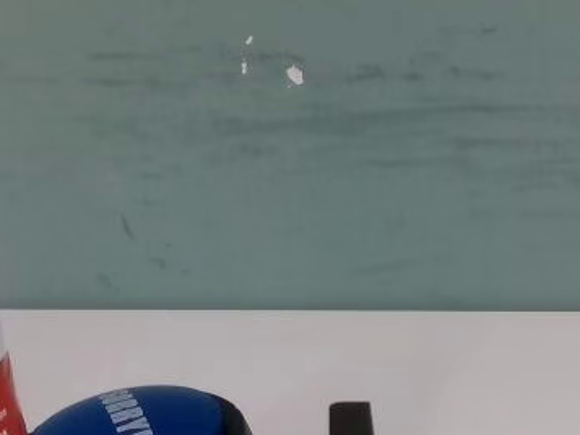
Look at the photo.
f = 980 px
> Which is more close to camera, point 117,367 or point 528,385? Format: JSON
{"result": "point 528,385"}
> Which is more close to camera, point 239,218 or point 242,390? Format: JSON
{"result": "point 242,390"}
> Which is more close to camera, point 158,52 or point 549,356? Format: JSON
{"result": "point 549,356"}
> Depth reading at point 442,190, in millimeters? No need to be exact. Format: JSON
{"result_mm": 485}
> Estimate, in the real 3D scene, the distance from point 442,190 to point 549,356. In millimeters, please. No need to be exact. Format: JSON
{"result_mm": 100}
